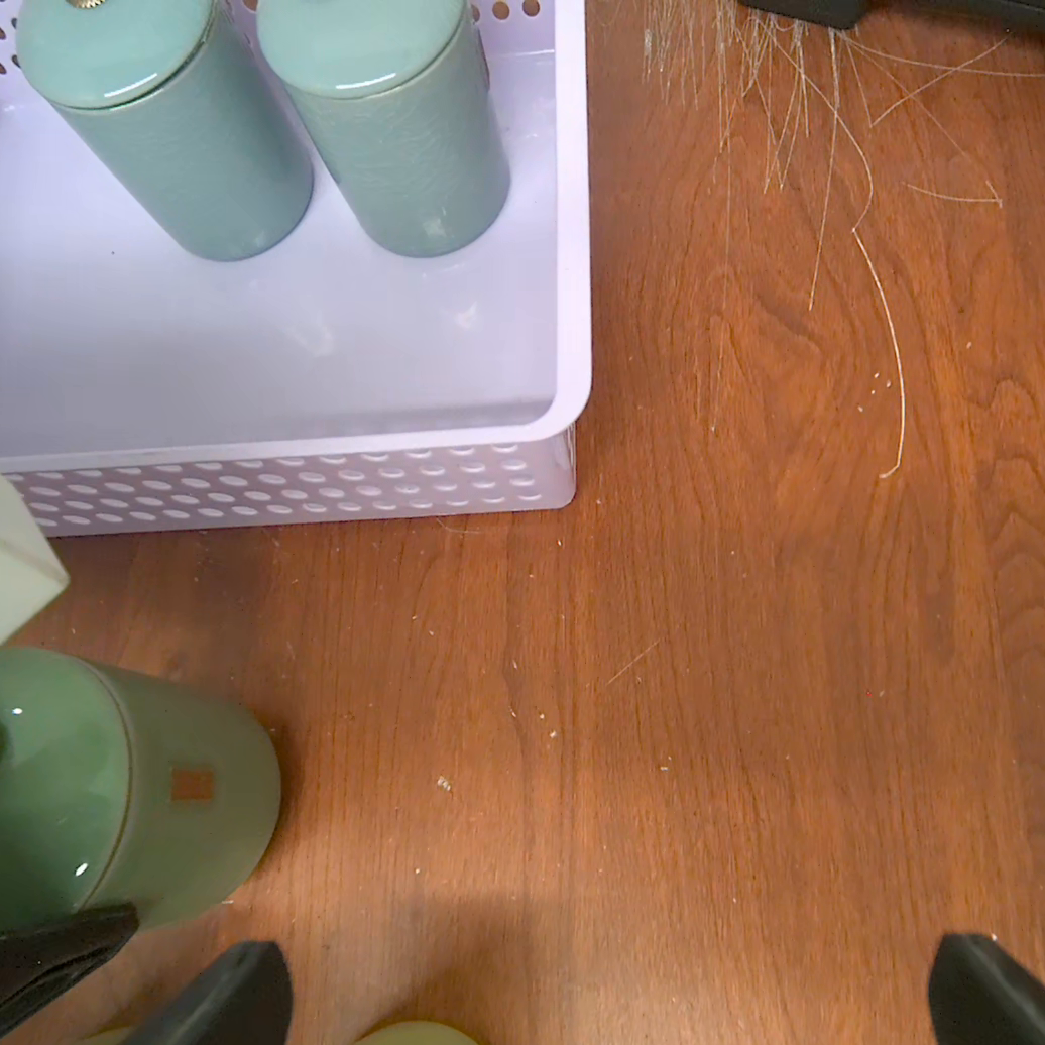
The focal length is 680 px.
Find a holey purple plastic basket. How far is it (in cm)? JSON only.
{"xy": [326, 380], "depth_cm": 30.8}
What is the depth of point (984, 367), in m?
0.289
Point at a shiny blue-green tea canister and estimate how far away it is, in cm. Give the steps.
Location: (379, 65)
Edges: (310, 136), (488, 98)
Apparent size = sqrt((488 - 310)^2 + (136 - 98)^2) = 182 px
True size: about 7.1 cm
Distance = focal length * true size / apparent size = 680 * 7.1 / 182 = 26.5 cm
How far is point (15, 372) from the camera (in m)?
0.320
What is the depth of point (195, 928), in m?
0.257
